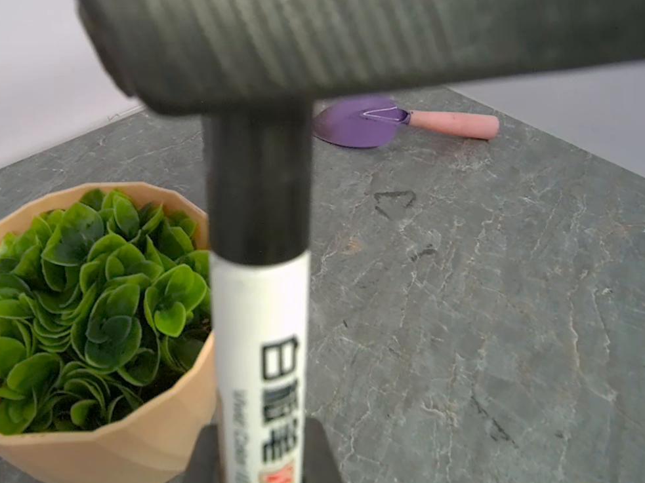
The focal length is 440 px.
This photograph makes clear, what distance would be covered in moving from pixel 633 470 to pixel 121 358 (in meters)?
0.308

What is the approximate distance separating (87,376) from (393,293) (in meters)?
0.247

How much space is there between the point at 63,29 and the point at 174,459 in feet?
1.348

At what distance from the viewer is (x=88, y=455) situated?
165 millimetres

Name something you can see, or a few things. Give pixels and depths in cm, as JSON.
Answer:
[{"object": "pen", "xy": [261, 348], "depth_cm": 5.7}]

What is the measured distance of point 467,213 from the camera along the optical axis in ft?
1.478

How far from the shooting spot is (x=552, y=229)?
1.477 feet

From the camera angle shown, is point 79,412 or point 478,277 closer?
point 79,412

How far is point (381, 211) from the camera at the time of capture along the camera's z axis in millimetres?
437

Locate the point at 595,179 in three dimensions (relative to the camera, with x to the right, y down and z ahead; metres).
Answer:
(0.277, -0.064, 0.511)

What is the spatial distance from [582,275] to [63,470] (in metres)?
0.405

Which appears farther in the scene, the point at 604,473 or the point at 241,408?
the point at 604,473

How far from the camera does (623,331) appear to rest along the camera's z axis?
1.258ft

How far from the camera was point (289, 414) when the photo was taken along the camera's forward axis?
63 mm

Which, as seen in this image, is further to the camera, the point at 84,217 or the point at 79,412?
the point at 84,217

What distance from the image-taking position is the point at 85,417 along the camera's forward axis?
0.621ft

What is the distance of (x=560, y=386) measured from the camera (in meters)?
0.343

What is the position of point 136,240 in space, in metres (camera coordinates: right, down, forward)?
(-0.093, 0.000, 0.209)
